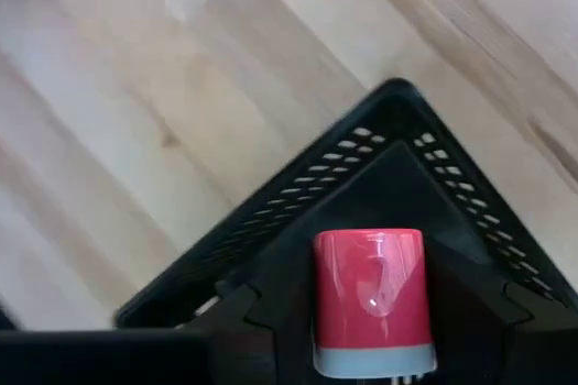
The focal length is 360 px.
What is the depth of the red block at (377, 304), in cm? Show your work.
Actual size ≈ 2.7 cm
Endpoints: (316, 304), (427, 304)
Size in the image = 427 - 316 = 111 px
Depth = focal length × actual size / size in the image = 360 × 2.7 / 111 = 8.8 cm
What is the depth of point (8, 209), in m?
0.234
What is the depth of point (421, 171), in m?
0.164
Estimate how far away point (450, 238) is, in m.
0.166
